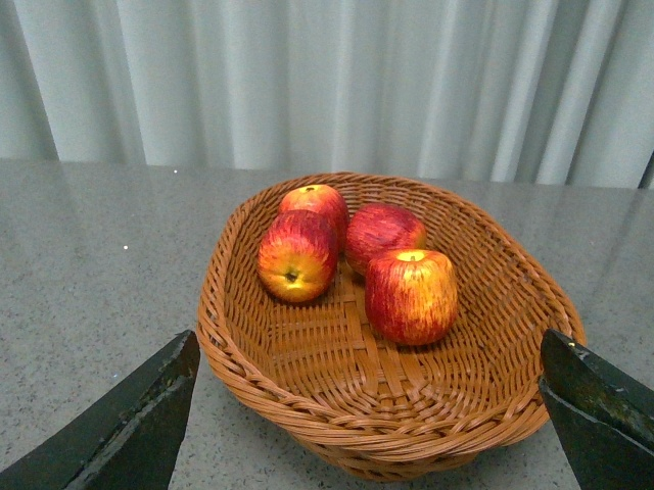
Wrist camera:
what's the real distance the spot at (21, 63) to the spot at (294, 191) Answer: 55.8 centimetres
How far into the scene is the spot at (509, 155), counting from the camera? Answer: 63.9 centimetres
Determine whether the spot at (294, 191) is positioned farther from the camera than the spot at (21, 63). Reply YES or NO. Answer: NO
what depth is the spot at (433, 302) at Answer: 26.5 centimetres
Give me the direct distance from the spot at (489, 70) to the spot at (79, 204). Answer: 61.0 centimetres
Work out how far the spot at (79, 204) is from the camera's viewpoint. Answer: 52.6 centimetres
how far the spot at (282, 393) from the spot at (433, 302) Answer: 12.3 centimetres
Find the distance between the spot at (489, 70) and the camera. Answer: 60.7 centimetres
